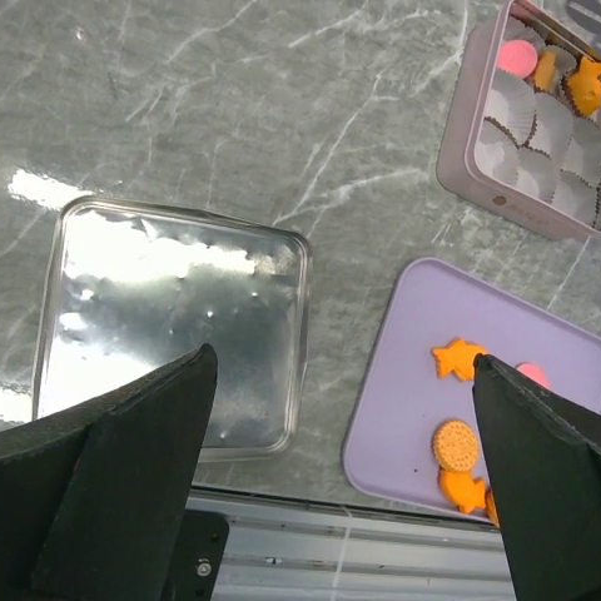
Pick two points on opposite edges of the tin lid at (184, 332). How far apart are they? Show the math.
Real size ≈ 19.4 cm
Edge pixels: (41, 309), (306, 353)
Size in the image = sqrt((306 - 41)^2 + (353 - 309)^2) = 269 px
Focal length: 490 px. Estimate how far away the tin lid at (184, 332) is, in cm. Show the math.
Depth = focal length * real size / size in the image = 490 * 19.4 / 269 = 35.3 cm
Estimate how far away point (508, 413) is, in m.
0.12
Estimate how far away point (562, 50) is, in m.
0.50
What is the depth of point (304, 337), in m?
0.41
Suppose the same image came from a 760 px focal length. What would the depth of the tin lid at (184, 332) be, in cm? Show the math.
Depth = focal length * real size / size in the image = 760 * 19.4 / 269 = 54.8 cm
